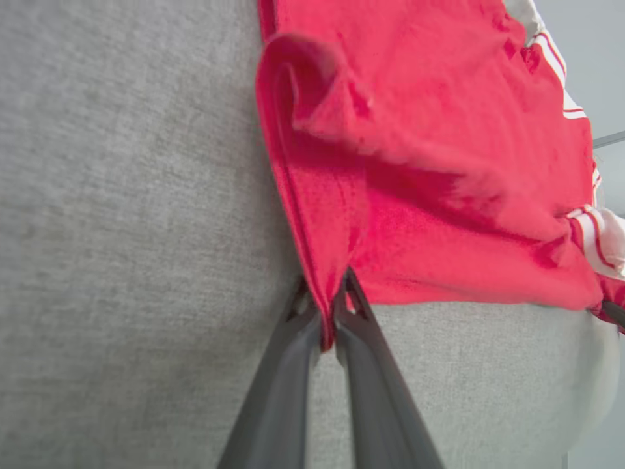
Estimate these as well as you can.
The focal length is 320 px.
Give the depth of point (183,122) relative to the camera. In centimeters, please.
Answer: 9.3 centimeters
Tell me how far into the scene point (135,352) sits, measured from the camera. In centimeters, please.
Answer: 8.1 centimeters
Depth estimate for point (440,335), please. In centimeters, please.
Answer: 15.5 centimeters
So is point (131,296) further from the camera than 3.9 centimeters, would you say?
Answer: yes
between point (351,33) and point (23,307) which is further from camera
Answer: point (351,33)
